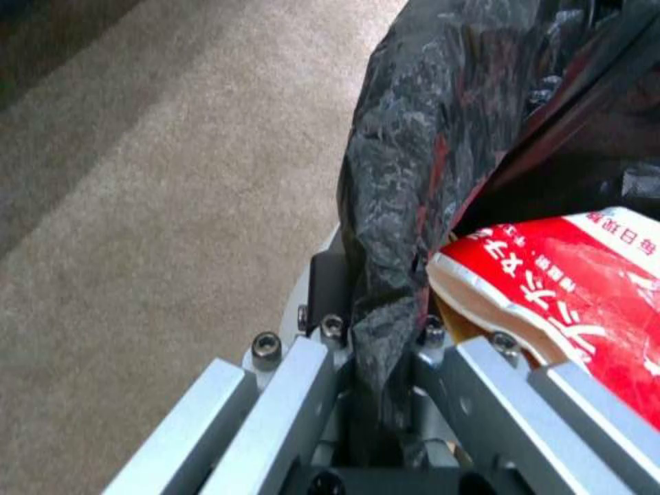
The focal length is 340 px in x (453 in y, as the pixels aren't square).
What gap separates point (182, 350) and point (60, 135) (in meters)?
0.277

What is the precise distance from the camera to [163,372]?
0.374m

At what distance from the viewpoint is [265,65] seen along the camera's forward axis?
23.33 inches

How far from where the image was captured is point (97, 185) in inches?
16.84

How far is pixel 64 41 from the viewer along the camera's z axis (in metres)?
0.493

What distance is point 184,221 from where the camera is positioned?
44.4cm

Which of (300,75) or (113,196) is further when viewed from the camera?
(300,75)

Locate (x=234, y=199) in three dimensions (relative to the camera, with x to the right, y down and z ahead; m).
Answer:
(-0.134, -0.051, 0.477)

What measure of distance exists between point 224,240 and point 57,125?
0.249 meters

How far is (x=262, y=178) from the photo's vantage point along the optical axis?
1.653ft

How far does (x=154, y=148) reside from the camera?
471 mm

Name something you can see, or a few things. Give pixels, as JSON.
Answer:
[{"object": "black plastic bag", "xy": [413, 137]}]

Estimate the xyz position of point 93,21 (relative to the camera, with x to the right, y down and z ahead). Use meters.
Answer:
(-0.369, -0.264, 0.520)

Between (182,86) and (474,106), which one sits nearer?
(474,106)

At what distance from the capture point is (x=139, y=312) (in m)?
0.389

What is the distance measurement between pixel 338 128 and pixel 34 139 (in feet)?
1.406

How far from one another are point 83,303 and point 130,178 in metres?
0.136
